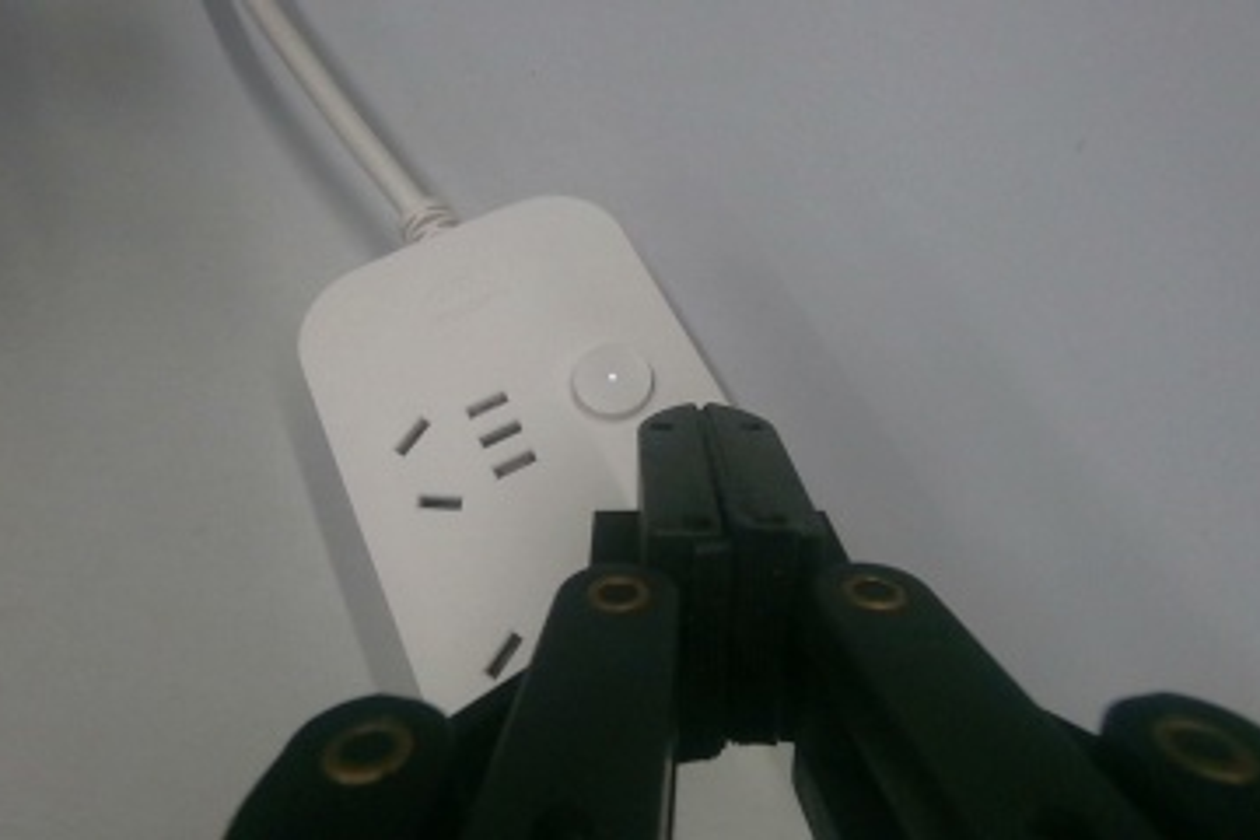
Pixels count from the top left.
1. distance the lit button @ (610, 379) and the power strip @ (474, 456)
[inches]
About 1 in.
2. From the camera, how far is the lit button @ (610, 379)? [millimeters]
Somewhere near 137 mm.
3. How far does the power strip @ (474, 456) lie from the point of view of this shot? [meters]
Depth: 0.13 m.
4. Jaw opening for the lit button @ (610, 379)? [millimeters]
Just about 15 mm.
